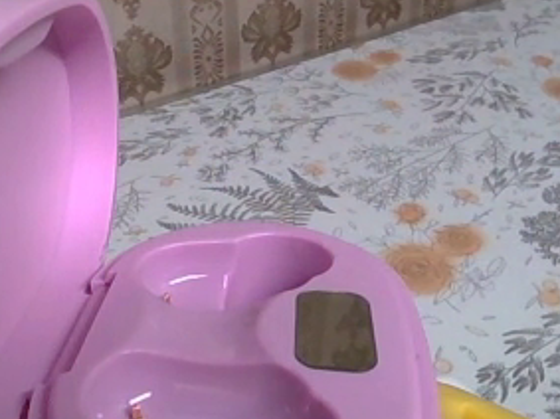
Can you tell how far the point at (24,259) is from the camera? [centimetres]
9.1 cm

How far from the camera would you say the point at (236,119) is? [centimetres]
62.8 cm

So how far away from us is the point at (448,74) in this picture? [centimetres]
69.6 cm

